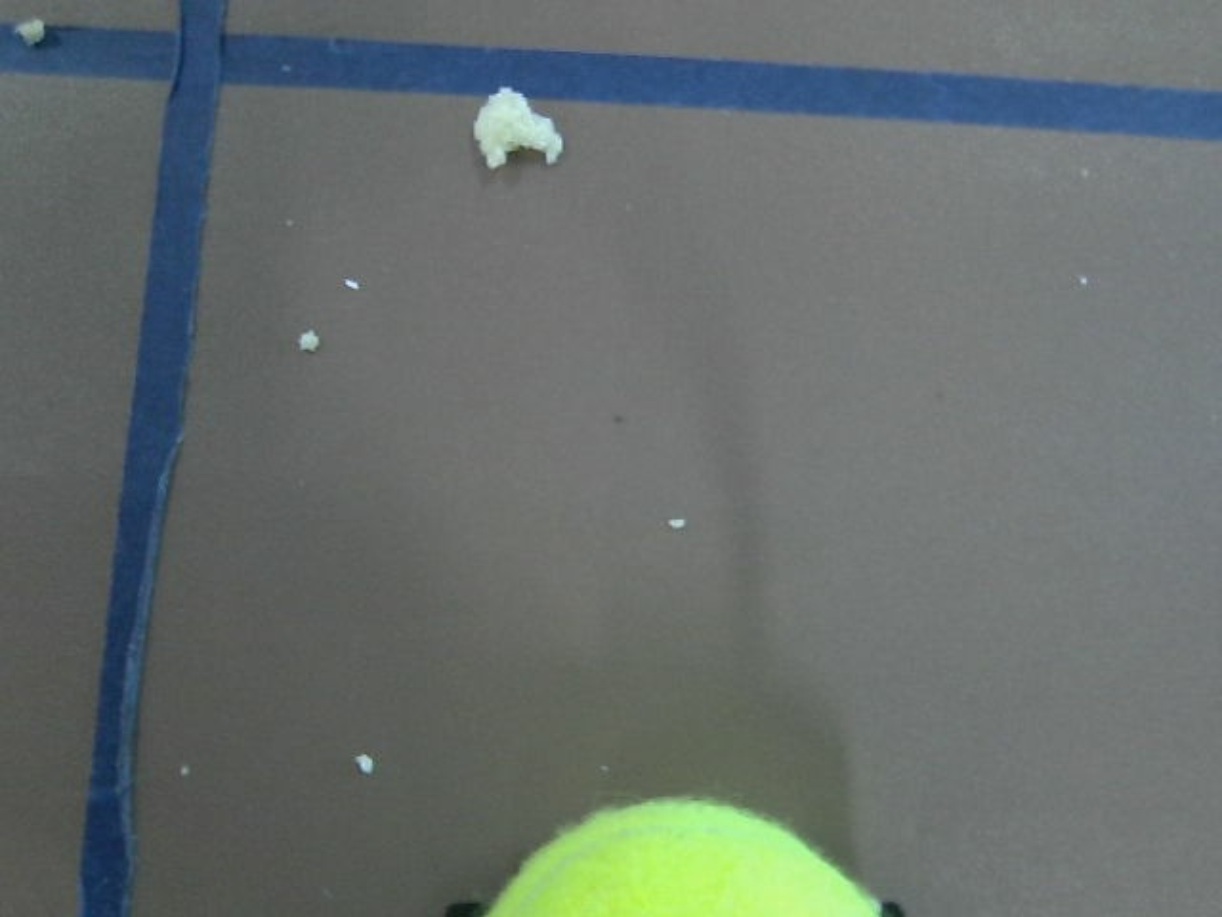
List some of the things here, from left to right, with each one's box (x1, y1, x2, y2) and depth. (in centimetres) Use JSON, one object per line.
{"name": "blue tape", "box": [0, 23, 178, 80], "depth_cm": 16.7}
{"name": "white crumb", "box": [13, 19, 46, 46], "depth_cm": 16.6}
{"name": "blue tape", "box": [80, 0, 225, 917], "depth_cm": 16.0}
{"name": "blue tape", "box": [225, 34, 1222, 139], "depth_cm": 16.8}
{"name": "white crumb", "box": [474, 88, 563, 168], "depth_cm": 16.5}

